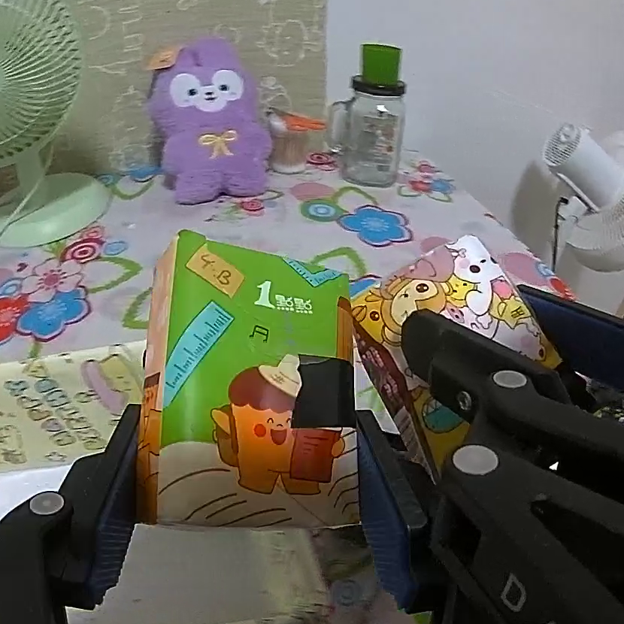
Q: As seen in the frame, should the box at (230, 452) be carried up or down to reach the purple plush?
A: up
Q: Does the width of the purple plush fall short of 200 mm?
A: yes
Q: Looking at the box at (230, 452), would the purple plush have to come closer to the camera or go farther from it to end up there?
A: closer
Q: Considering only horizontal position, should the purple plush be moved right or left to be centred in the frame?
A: right
